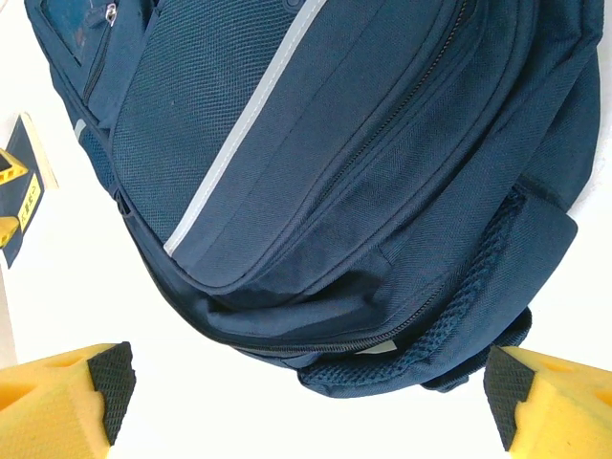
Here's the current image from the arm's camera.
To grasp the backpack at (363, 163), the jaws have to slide right.
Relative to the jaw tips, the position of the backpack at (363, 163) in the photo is higher.
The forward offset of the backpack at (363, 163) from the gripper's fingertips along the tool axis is 95 millimetres.
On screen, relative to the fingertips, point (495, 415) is lower.
